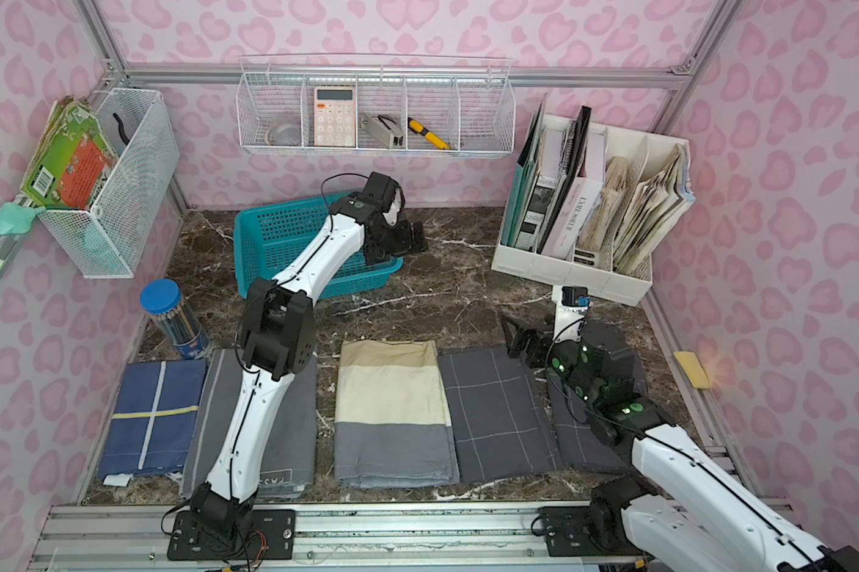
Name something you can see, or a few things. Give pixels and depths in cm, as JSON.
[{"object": "yellow utility knife", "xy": [437, 142], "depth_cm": 98.9}, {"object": "pink white book", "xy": [566, 232], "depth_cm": 101.0}, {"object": "stack of paper envelopes", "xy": [648, 212], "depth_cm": 93.9}, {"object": "green folder", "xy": [524, 177], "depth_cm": 89.4}, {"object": "pink white calculator", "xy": [334, 127], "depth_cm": 96.8}, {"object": "white file organizer", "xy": [591, 206], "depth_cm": 94.9}]
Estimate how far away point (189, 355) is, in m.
0.942
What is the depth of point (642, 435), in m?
0.569
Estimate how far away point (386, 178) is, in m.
0.846
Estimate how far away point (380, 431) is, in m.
0.847
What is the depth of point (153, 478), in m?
0.812
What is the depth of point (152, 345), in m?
0.979
